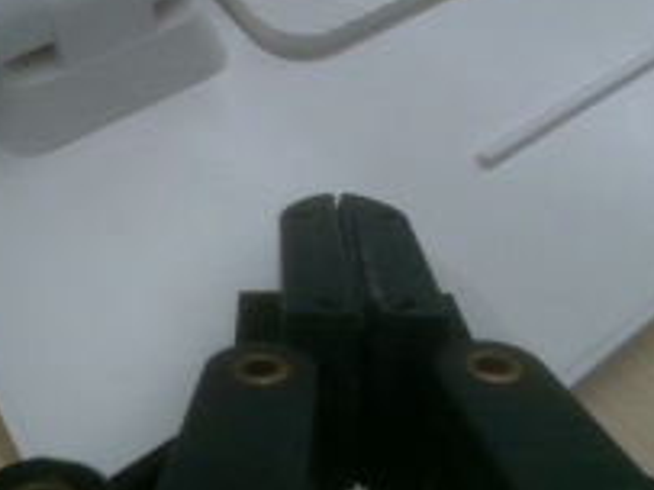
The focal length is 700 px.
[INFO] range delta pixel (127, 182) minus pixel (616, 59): -0.037 m
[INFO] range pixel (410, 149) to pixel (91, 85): 0.054 m
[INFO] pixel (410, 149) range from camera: 0.121 m
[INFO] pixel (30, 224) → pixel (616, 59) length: 0.120 m
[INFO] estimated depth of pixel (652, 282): 0.107 m
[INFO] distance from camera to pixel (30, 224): 0.105 m
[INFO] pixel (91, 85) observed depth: 0.109 m
